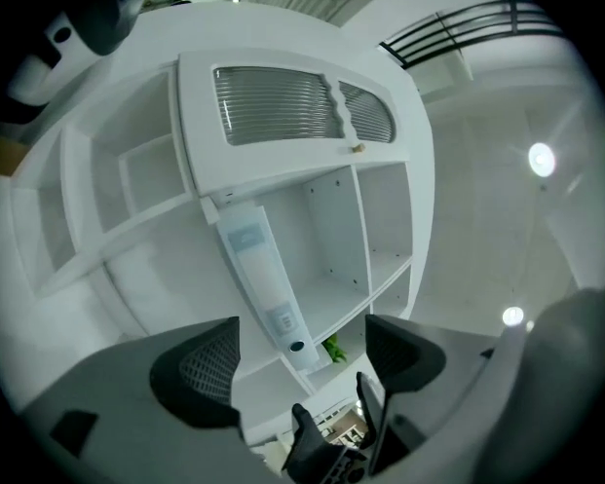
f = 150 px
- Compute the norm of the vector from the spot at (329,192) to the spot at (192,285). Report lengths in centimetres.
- They're about 52.8 cm apart.
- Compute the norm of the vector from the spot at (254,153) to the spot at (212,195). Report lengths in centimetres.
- They're about 9.5 cm apart.
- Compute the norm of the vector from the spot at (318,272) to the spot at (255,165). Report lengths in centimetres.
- They're about 50.6 cm apart.
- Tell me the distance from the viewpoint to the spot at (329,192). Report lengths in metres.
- Roughly 0.426 m from the viewpoint.
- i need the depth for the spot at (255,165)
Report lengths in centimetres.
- Roughly 21.4 cm from the viewpoint.
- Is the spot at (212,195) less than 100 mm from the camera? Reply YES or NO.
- NO
